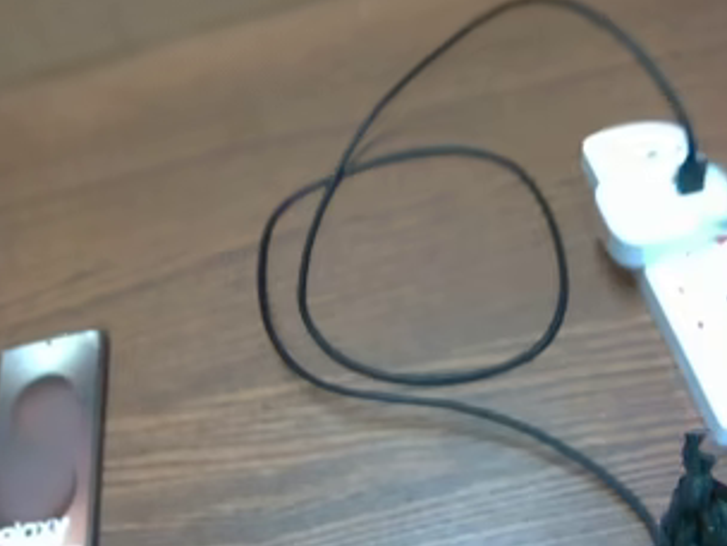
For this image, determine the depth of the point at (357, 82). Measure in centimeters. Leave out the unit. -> 61.9
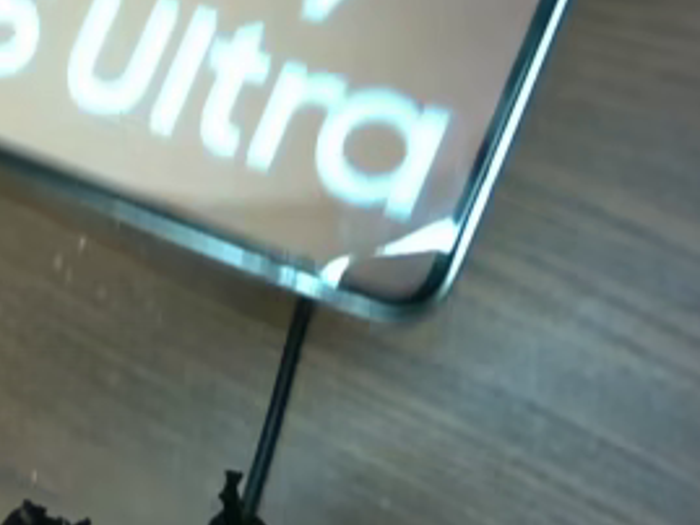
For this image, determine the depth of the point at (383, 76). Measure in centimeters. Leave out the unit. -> 7.7
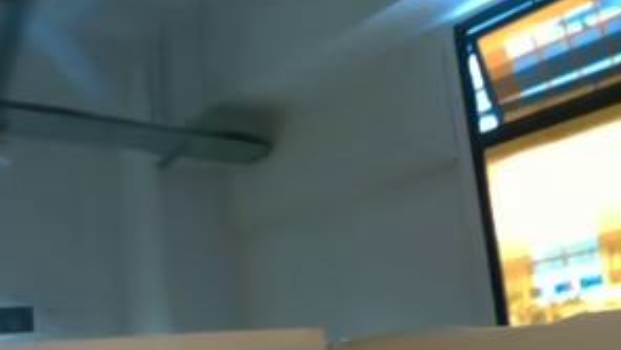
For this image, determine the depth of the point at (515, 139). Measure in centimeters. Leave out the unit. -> 337.4
